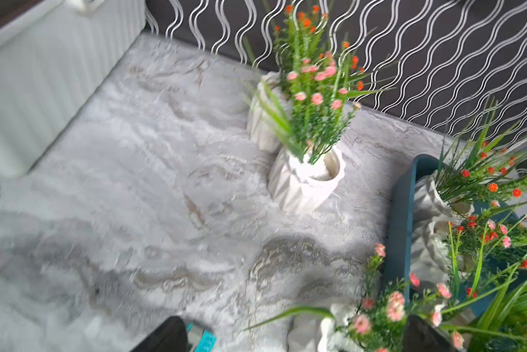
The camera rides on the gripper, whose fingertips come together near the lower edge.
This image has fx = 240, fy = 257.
Does the white ribbed pot located at 270,145 lie on the left-hand or right-hand side of the gripper?
Left.
Going 60cm along the direction the fingers point: short of the white ribbed pot located at 270,145 still? Yes or no?
No.
